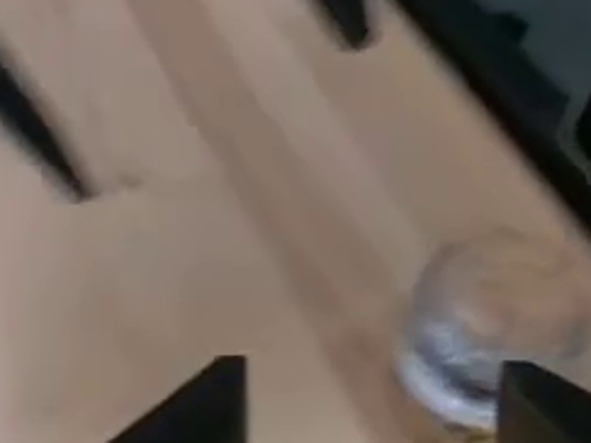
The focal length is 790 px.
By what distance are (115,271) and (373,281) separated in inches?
3.18

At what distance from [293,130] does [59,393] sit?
12.2cm

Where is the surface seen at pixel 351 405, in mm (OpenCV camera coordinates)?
(16, 52, 220)

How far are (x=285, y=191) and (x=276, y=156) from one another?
16mm

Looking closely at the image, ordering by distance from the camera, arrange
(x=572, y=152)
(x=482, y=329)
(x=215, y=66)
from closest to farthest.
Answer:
(x=482, y=329)
(x=572, y=152)
(x=215, y=66)

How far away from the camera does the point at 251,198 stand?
0.869 feet

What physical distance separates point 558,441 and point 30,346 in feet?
0.594

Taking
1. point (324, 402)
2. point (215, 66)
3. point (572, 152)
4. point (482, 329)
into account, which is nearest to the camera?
point (482, 329)

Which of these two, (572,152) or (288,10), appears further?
(288,10)

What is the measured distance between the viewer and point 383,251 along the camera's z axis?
252 millimetres

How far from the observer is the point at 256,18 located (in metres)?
0.322

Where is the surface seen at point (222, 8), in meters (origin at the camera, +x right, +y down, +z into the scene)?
(-0.030, -0.086, 0.325)

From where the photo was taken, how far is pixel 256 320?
0.237 metres

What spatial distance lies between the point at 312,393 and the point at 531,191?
105mm

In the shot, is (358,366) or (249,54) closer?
(358,366)

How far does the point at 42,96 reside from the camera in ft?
0.968

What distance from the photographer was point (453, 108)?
29.1 cm

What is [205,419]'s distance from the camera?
83 mm

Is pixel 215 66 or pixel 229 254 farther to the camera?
pixel 215 66

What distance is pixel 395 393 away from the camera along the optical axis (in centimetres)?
22.2

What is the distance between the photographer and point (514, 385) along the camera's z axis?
9.7cm

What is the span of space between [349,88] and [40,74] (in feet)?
0.386

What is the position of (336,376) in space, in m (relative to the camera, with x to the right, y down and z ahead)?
(0.012, 0.045, 0.225)
